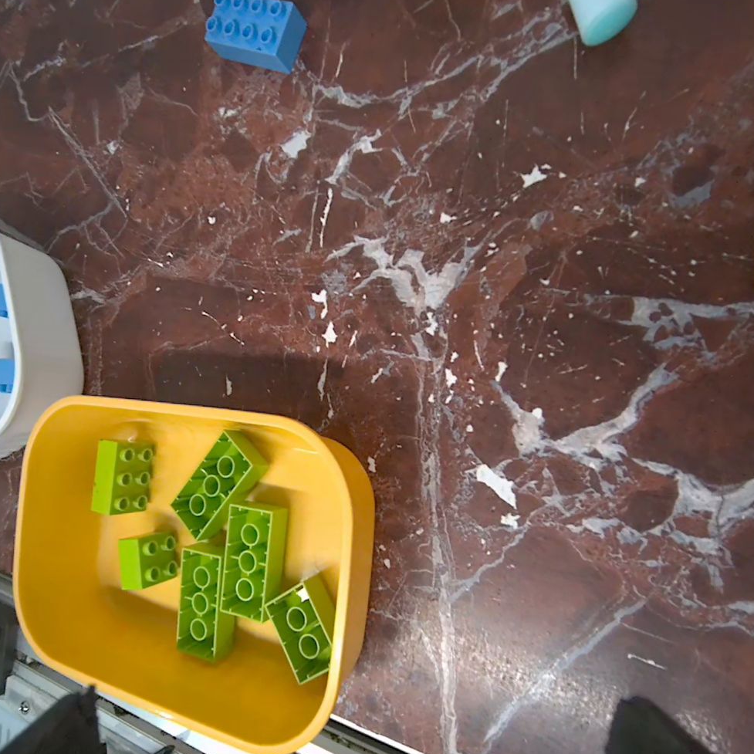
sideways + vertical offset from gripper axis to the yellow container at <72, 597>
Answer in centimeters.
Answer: 19 centimeters left, then 19 centimeters down
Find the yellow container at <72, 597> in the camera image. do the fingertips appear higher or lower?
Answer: lower
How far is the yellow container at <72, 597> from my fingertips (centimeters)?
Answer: 35 centimeters
